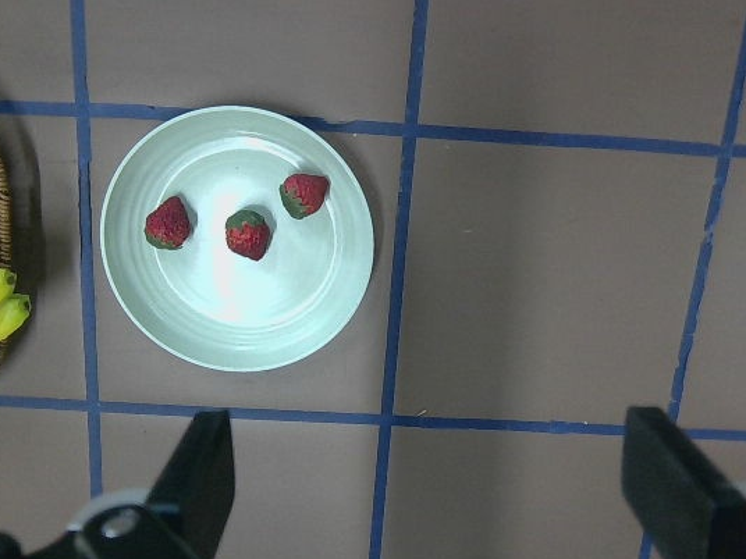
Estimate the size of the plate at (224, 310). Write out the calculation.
Actual span ~ 19.3 cm
Edges: (100, 238), (372, 238)
Span in pixels = 372 - 100 = 272 px
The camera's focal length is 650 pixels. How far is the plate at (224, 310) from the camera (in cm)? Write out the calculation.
Depth = focal length * actual span / span in pixels = 650 * 19.3 / 272 = 46.1 cm
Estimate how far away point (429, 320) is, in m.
0.513
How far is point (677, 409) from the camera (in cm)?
54.0
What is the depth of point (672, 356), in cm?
52.8
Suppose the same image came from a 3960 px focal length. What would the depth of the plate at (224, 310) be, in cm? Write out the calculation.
Depth = focal length * actual span / span in pixels = 3960 * 19.3 / 272 = 281.0 cm
